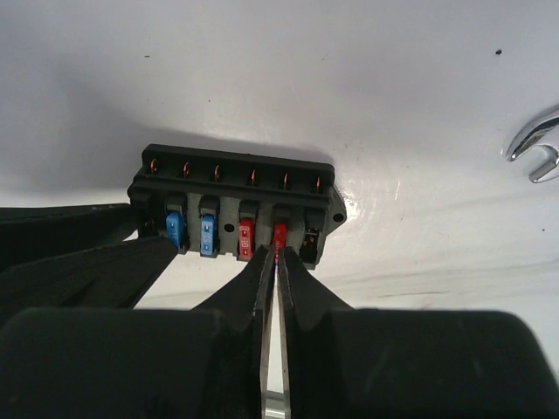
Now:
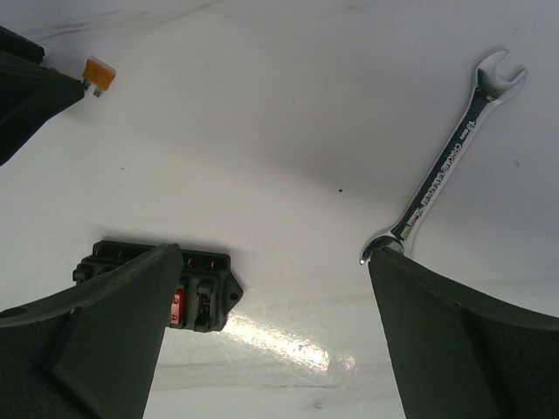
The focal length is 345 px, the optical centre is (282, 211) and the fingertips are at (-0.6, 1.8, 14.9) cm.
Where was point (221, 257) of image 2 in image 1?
[323, 170]
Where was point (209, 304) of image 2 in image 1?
[316, 234]
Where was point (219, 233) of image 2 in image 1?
[308, 134]
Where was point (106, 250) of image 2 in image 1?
[163, 162]
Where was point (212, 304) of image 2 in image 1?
[321, 235]
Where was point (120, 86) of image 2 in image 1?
out of view
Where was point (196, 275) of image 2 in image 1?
[300, 200]
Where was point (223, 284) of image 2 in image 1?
[329, 206]
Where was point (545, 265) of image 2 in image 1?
out of view
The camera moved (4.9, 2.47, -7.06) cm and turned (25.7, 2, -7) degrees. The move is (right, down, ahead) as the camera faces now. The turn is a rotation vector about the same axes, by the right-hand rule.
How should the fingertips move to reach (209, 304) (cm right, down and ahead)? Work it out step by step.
Same point in image 1: (316, 234)
Lens distortion: small
With the camera's turn undone = (316, 234) rotated by (-25.7, -2, 7) degrees = (294, 410)
Parallax in y = 410 - 304 = 106 px
Pixels from centre = 410 - 211 = 199 px
Depth = (focal length * move down - pixels from centre * move ahead) / parallax = (345 * 2.47 - 199 * (-7.06)) / 106 = (852.15 - (-1404.94)) / 106 = 2257.09 / 106 = 21.3 cm
Right of the camera = (x - centre x) * depth / focal length = (209 - 282) * 21.3 / 345 = -4.5 cm
Down from the camera = (y - centre y) * depth / focal length = (304 - 211) * 21.3 / 345 = 5.7 cm
Offset = (right, down, depth) - fingertips = (-4.5, 5.7, 21.3) - (-0.6, 1.8, 14.9) = (-3.9, 3.9, 6.4) cm
Would the fingertips close on that exact spot? no
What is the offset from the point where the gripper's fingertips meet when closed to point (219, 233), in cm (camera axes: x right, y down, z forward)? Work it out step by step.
Same point in image 1: (308, 134)
Lens distortion: small
With the camera's turn undone = (308, 134) rotated by (-25.7, -2, 7) degrees = (295, 294)
Parallax in x = 295 - 219 = 76 px
Pixels from centre = 295 - 282 = 13 px
Depth = (focal length * move right - pixels from centre * move ahead) / parallax = (345 * 4.9 - 13 * (-7.06)) / 76 = (1690.5 - (-91.78)) / 76 = 1782.28 / 76 = 23.5 cm
Right of the camera = (x - centre x) * depth / focal length = (219 - 282) * 23.5 / 345 = -4.3 cm
Down from the camera = (y - centre y) * depth / focal length = (233 - 211) * 23.5 / 345 = 1.5 cm
Offset = (right, down, depth) - fingertips = (-4.3, 1.5, 23.5) - (-0.6, 1.8, 14.9) = (-3.7, -0.3, 8.6) cm
Would the fingertips close on that exact spot? no
